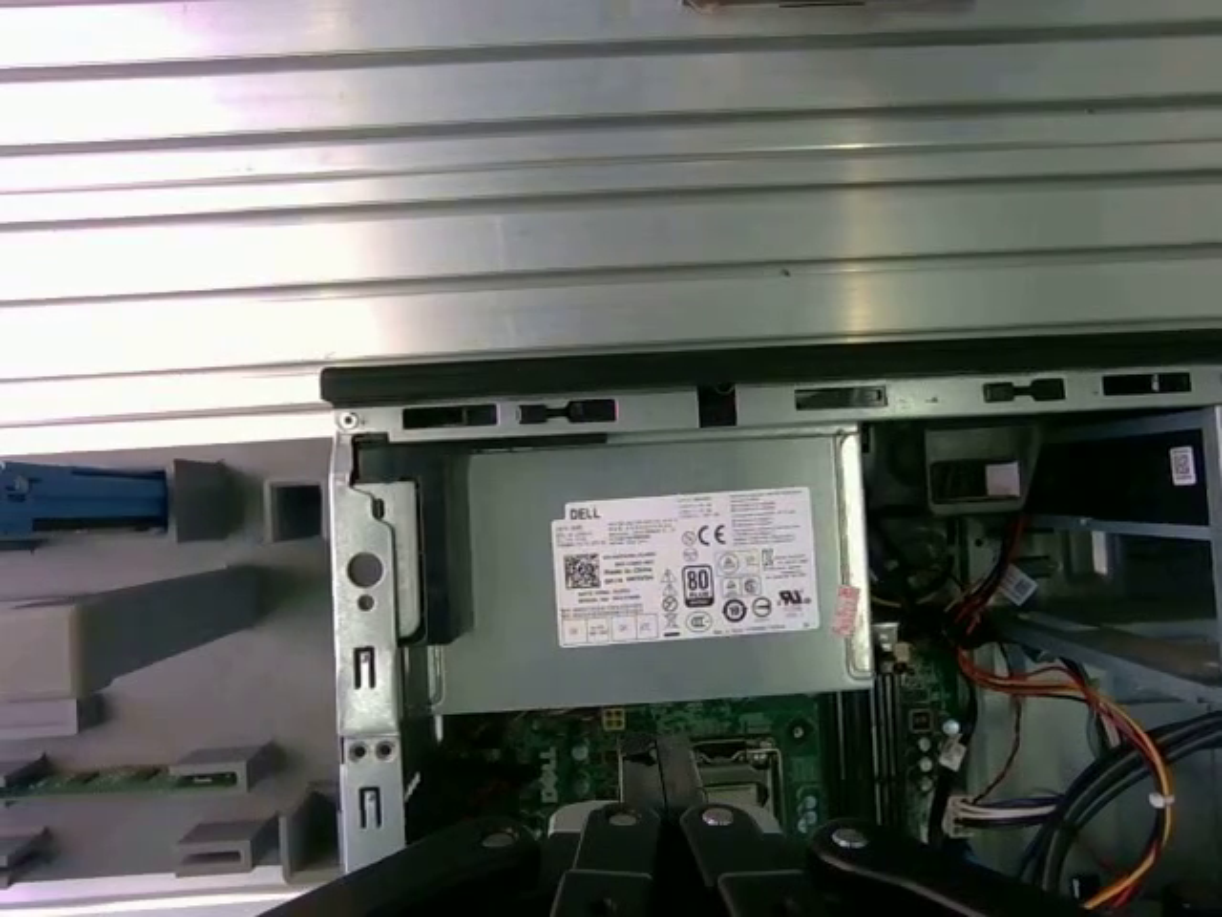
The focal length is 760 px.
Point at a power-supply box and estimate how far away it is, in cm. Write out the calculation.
Location: (659, 574)
Opposite edges: (472, 582), (842, 560)
Span in the image = sqrt((842 - 472)^2 + (582 - 560)^2) = 371 px
Physical span: about 10.9 cm
Depth = focal length * physical span / span in the image = 760 * 10.9 / 371 = 22.3 cm
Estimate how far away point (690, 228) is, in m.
0.387
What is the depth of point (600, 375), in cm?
21.3
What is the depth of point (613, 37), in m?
0.388
